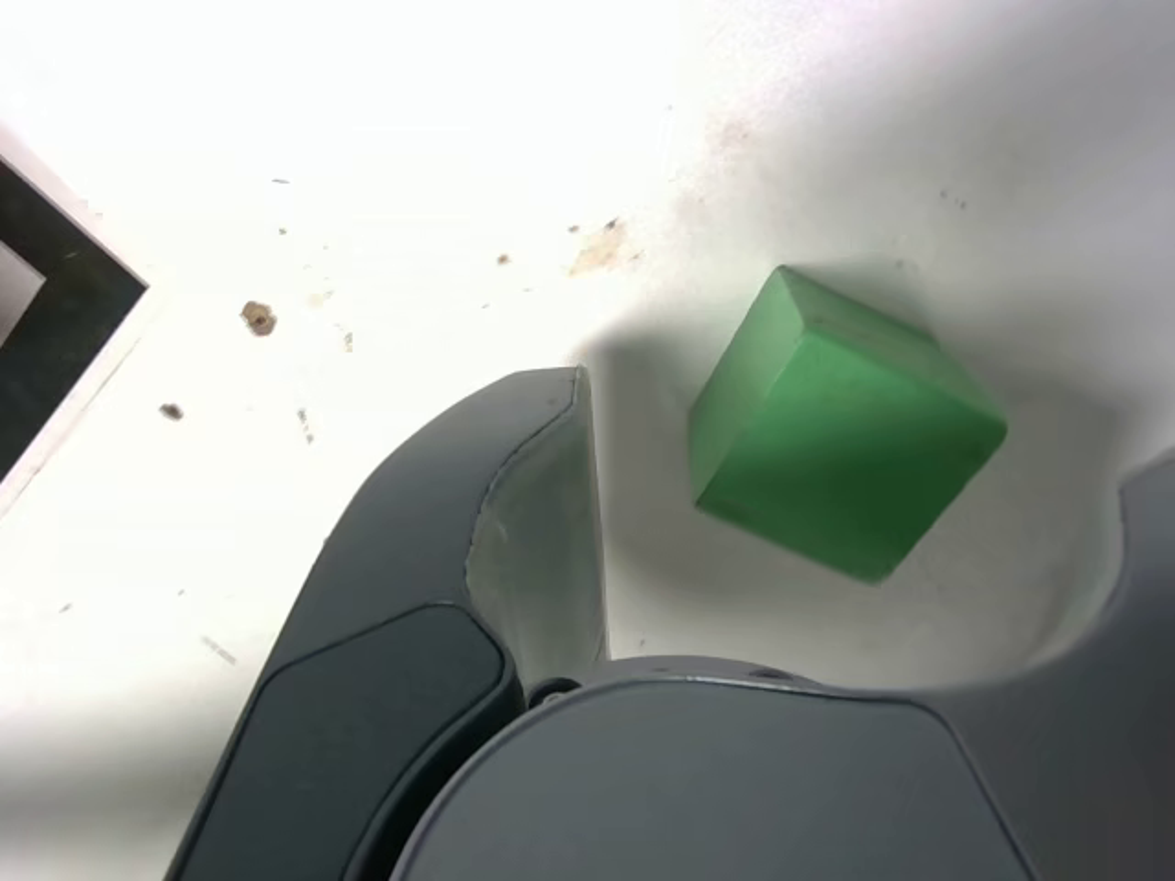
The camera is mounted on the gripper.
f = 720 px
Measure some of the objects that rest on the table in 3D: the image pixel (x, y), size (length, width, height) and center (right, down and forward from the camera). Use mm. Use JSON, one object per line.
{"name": "green cube", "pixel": [830, 428], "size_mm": [41, 39, 41], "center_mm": [46, -6, 141]}

